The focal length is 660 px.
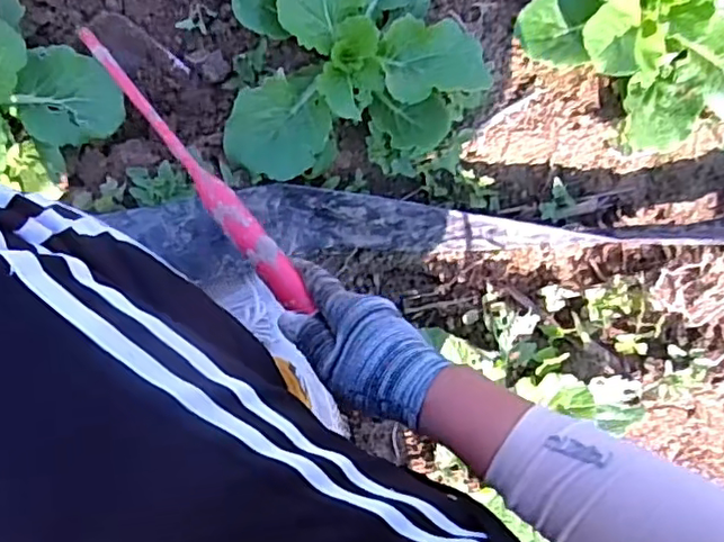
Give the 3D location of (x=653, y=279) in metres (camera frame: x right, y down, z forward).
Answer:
(0.315, 0.014, 0.777)

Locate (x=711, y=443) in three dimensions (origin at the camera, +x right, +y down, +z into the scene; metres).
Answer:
(0.390, 0.200, 0.788)

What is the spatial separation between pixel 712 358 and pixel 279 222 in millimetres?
494

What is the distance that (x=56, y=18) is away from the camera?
57.2cm

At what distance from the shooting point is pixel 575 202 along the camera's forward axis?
716 millimetres

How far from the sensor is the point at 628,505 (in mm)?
368

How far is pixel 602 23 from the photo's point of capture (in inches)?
25.50

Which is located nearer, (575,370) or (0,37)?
(0,37)

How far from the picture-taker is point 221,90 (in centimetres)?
61.8

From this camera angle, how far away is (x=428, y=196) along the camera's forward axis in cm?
67.2

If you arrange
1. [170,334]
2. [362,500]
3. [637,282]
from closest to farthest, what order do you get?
[170,334]
[362,500]
[637,282]

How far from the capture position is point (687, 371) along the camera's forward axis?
737mm

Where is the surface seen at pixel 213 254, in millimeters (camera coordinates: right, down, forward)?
(-133, -14, 574)

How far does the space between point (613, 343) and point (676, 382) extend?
72mm

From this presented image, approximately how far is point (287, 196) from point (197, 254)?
98 mm

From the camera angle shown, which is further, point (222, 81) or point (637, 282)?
point (637, 282)

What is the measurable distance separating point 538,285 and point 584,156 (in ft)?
0.453

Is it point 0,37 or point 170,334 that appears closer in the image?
point 170,334

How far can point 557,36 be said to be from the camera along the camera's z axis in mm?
686

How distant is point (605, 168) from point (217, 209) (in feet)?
1.416

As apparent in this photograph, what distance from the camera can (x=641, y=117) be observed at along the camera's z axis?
0.701 metres

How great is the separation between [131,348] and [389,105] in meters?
0.435

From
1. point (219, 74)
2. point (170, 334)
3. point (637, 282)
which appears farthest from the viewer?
point (637, 282)
